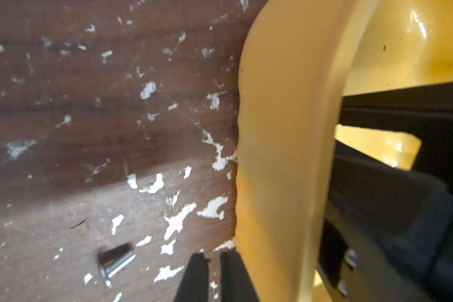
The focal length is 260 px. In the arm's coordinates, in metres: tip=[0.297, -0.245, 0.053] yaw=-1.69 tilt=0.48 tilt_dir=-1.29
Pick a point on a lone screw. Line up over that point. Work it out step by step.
Lone screw: at (118, 264)
Spot straight below the gripper: (175, 204)
Offset right in the image ≈ -0.030 m
Offset up in the image ≈ -0.021 m
Image right, in the arm's axes = (cos(yaw), sin(yaw)) = (cos(-1.69), sin(-1.69)) = (-0.119, -0.993)
Image up, in the arm's axes = (-sin(yaw), cos(yaw)) = (0.993, -0.119)
Move = offset right × image right + offset up × image up = -0.030 × (-0.119, -0.993) + (-0.021) × (0.993, -0.119) = (-0.017, 0.032) m
Target = tip + move = (0.297, -0.245) + (-0.017, 0.032) = (0.280, -0.213) m
Length of the move = √((-0.017)² + 0.032²) = 0.036 m
Lined up to begin with (within 0.02 m)? 0.036 ≥ 0.02, so no
